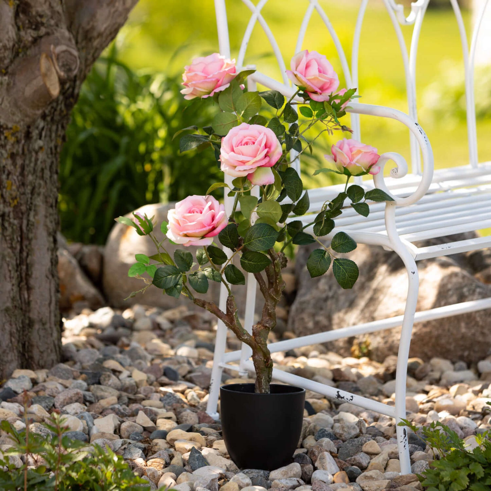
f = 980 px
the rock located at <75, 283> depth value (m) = 2.88
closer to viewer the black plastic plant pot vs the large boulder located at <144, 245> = black plastic plant pot
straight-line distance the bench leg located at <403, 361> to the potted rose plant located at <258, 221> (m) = 0.38
